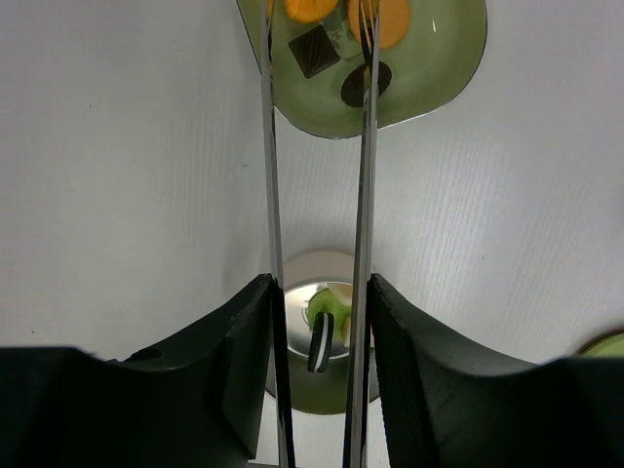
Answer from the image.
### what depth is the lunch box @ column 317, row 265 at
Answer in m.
0.295 m

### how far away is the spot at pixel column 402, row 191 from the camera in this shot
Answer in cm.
30.2 cm

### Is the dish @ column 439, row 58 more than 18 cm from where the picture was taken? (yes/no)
yes

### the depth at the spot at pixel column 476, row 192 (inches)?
11.9 in

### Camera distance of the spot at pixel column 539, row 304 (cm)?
33.5 cm

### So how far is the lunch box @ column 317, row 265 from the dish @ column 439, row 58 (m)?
0.171 m

